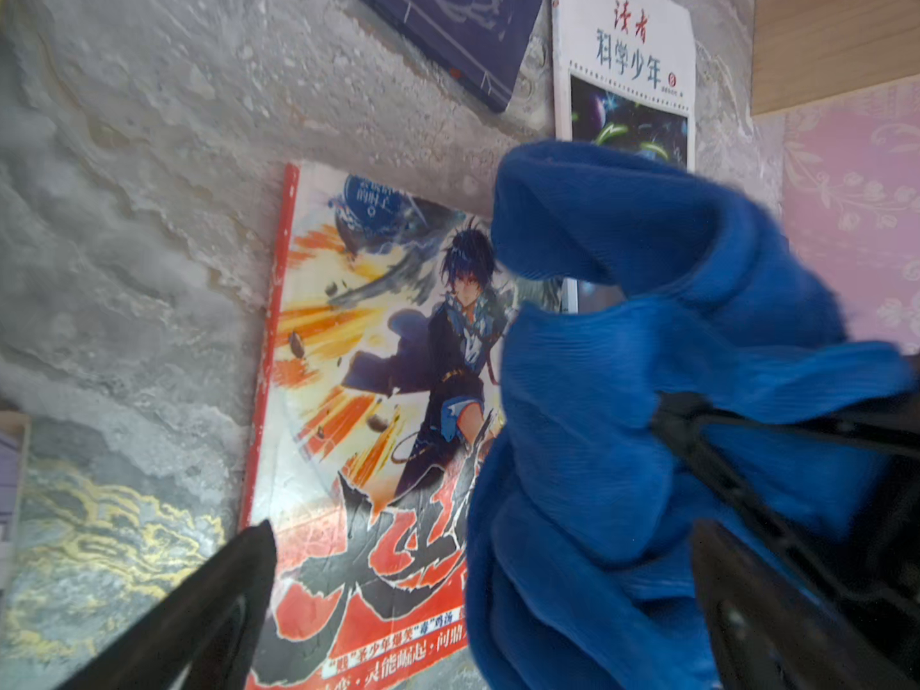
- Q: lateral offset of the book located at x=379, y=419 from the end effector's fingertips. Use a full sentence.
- In the left-right direction, the book located at x=379, y=419 is displaced from the claw by 4.6 cm to the left.
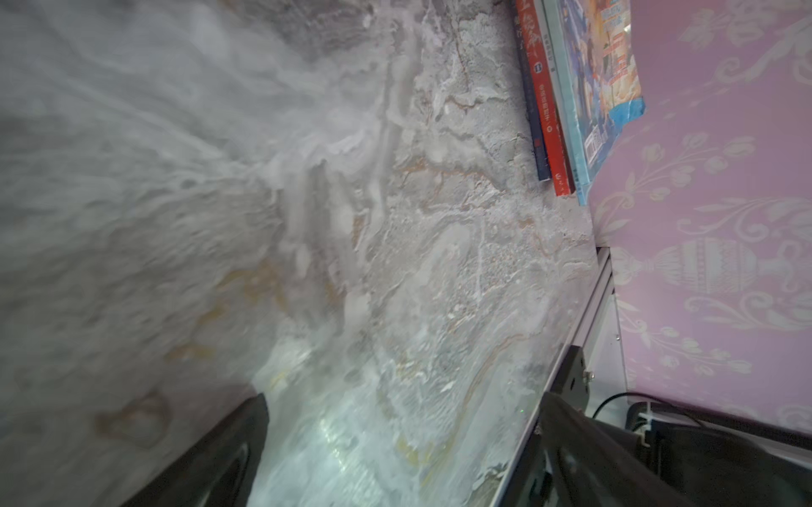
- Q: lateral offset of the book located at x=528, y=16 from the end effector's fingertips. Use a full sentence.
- In the left-right direction, the book located at x=528, y=16 is displaced from the claw by 9.6 cm to the right.
